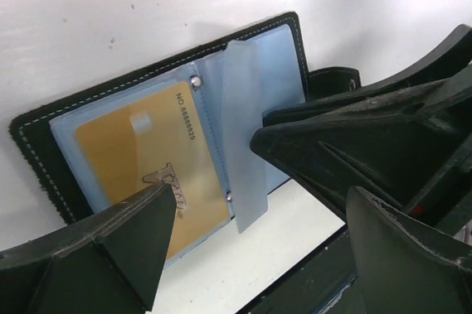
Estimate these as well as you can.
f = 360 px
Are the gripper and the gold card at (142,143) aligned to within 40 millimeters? No
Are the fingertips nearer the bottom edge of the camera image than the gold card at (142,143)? Yes
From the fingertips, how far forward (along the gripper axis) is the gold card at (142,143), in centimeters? 2.4
